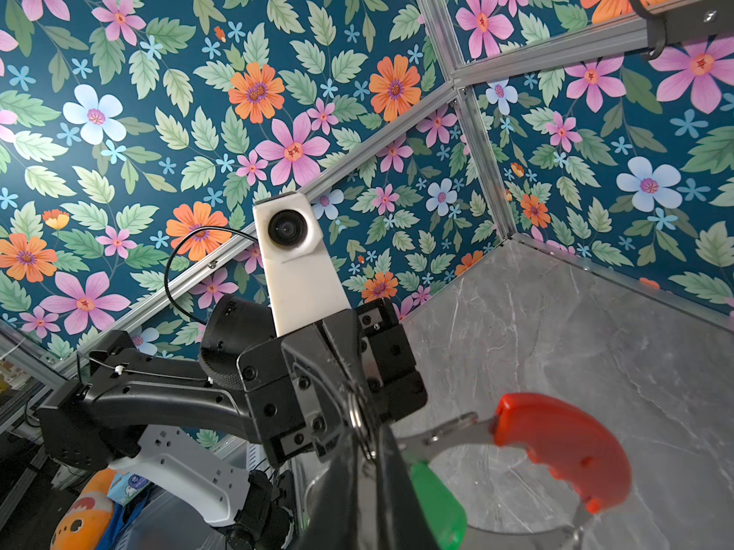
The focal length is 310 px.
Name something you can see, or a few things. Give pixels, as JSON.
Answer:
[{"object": "key", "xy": [437, 504]}]

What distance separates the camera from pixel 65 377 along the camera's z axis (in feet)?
2.118

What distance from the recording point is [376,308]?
0.217m

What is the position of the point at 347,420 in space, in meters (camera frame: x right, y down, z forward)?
(-0.007, 0.048, 0.111)

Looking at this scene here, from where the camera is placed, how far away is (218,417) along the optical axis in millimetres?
288

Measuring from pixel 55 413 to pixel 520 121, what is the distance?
78.9 centimetres

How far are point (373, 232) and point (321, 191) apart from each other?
0.560 ft

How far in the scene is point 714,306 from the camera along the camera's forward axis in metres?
0.477

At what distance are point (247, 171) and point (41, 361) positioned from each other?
54.8 centimetres

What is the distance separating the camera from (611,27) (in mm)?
362

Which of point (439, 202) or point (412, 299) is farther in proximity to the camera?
point (412, 299)

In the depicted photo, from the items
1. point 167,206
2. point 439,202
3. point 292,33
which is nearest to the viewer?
point 292,33

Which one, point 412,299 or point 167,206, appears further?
point 412,299

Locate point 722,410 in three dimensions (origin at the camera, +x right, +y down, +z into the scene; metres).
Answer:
(0.441, 0.159, 0.389)

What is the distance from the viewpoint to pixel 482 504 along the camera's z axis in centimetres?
45.0

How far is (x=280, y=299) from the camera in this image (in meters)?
0.189

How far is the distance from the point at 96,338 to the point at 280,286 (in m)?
0.709

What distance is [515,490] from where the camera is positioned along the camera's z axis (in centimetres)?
44.2
